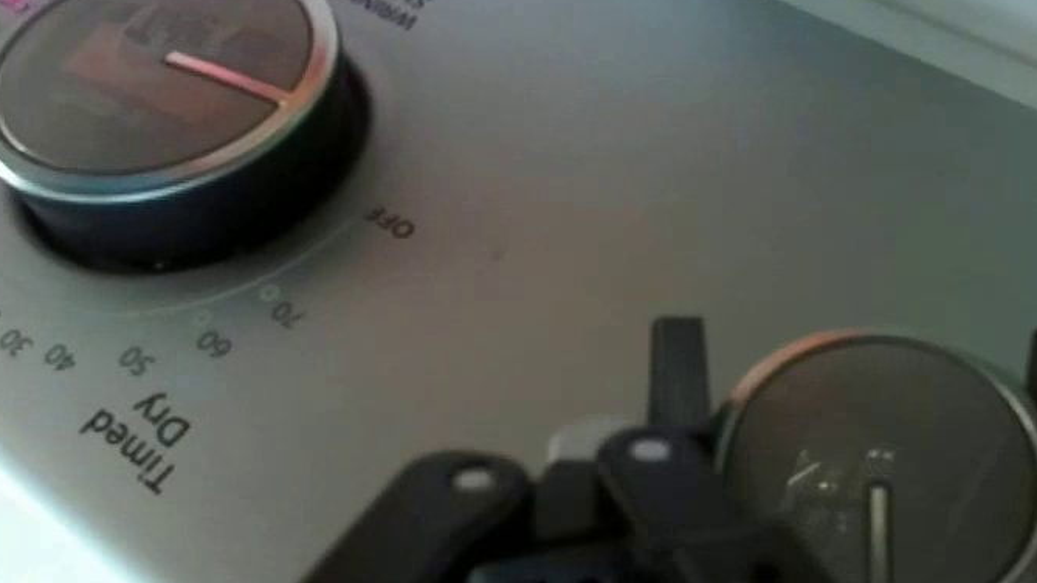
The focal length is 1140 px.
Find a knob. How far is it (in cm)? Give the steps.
Pixel: (169, 110)
Edge pixels: (9, 185), (338, 40)
Span in pixels = √((338 - 9)² + (185 - 40)²) = 360 px
Physical span ≈ 6.1 cm
Distance = focal length × physical span / span in pixels = 1140 × 6.1 / 360 = 19.3 cm
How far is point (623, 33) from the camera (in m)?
0.24
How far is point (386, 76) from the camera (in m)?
0.23
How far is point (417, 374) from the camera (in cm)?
18.8
